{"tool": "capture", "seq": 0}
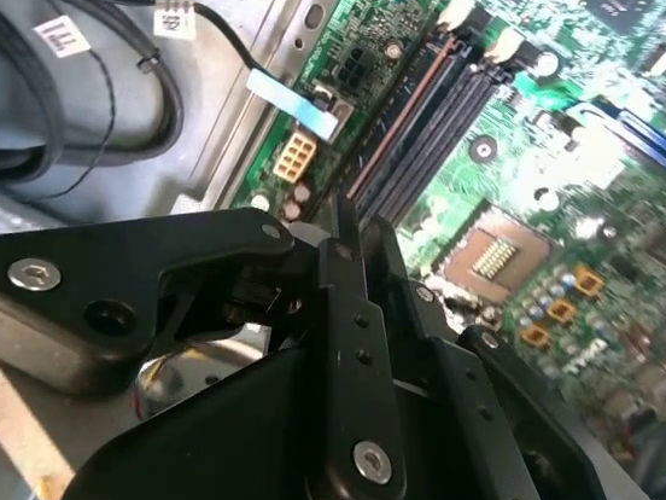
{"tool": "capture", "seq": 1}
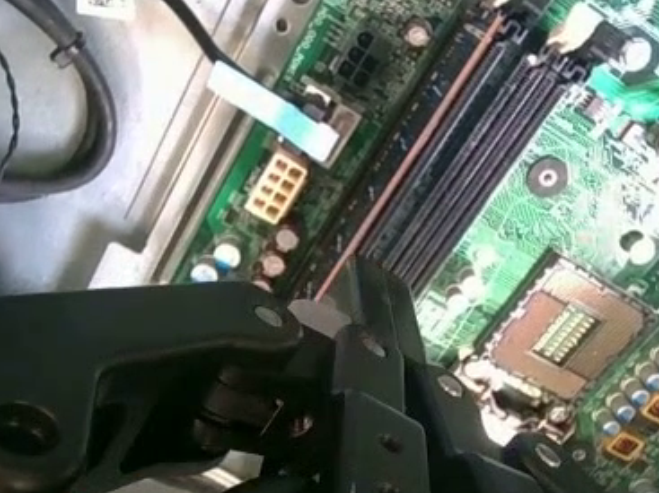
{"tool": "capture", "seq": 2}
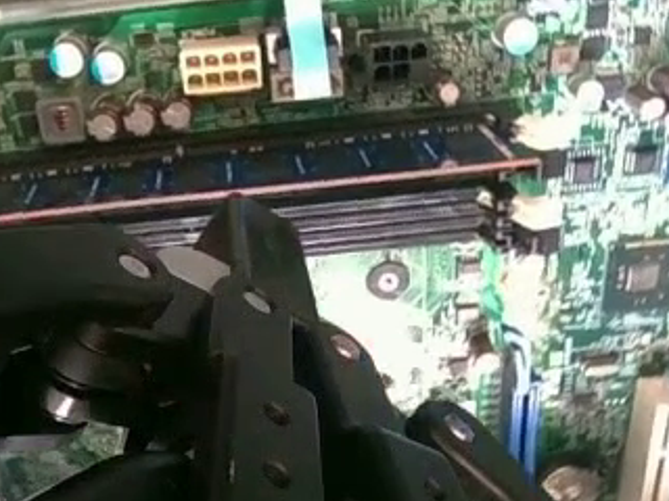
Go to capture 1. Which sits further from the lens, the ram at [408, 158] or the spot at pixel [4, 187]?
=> the spot at pixel [4, 187]
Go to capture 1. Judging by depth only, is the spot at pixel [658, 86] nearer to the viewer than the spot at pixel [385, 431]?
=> no
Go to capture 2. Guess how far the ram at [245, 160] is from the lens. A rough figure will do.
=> 19 centimeters
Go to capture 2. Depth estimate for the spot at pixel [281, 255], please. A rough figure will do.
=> 14 centimeters
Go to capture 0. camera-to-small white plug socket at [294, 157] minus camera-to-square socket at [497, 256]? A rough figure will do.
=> -4 centimeters
